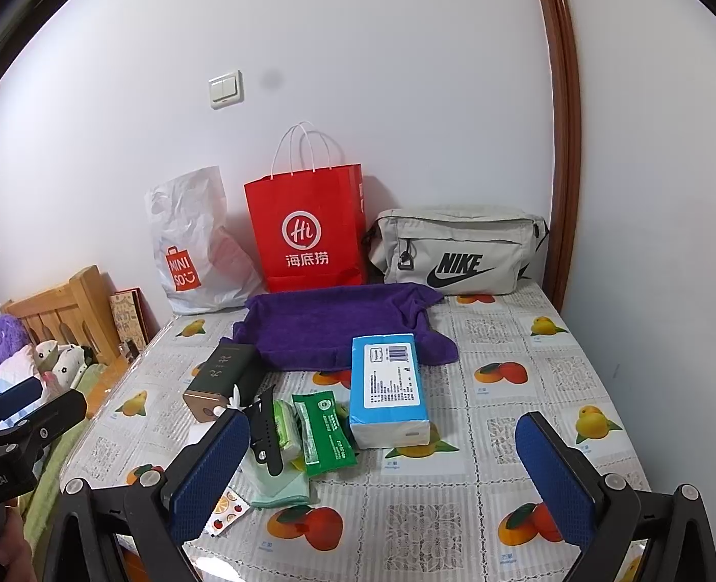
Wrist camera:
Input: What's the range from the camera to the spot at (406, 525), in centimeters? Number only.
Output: 25.3
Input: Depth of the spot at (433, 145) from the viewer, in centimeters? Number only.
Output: 65.7
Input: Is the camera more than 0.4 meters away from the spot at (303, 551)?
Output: no
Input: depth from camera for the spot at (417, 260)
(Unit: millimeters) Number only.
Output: 632
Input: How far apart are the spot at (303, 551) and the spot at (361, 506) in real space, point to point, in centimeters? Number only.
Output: 8.3
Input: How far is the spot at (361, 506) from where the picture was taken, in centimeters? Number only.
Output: 28.0
